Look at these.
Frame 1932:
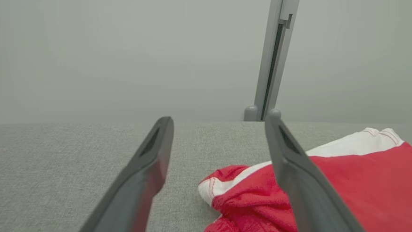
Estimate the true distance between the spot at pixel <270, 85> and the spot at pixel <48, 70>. 23.7 inches
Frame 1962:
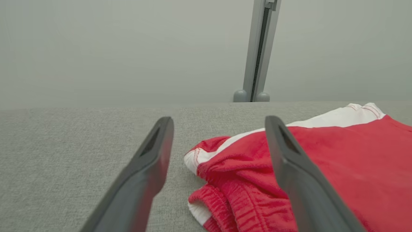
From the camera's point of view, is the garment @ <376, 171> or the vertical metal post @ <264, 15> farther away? The vertical metal post
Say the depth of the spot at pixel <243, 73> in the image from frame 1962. 26.6 inches
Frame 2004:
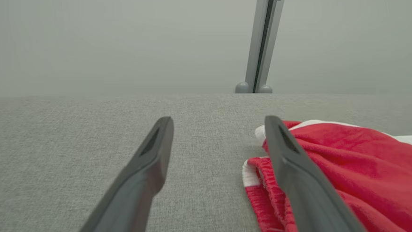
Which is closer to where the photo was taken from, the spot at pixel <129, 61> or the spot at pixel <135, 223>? The spot at pixel <135, 223>
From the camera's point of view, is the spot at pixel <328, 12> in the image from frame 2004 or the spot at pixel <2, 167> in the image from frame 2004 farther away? The spot at pixel <328, 12> in the image from frame 2004
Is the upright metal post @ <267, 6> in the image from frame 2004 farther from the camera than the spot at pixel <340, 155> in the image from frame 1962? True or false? True
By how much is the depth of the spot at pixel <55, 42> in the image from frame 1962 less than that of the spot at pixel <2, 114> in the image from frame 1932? 3.8 inches
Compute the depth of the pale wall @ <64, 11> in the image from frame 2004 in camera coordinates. 21.8 inches
